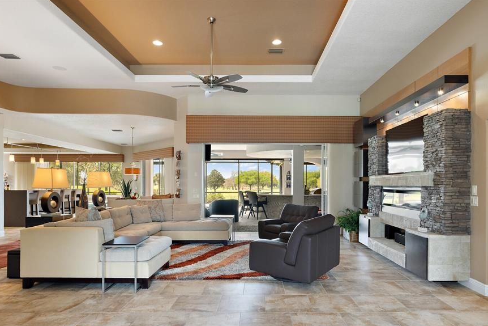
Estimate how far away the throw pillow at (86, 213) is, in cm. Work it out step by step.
Opposite edges: (74, 218), (102, 218)
Actual span ~ 34.9 cm
Apparent span = 102 - 74 = 28 px
Focal length ~ 340 px
Distance = focal length * actual span / apparent span = 340 * 34.9 / 28 = 423.8 cm
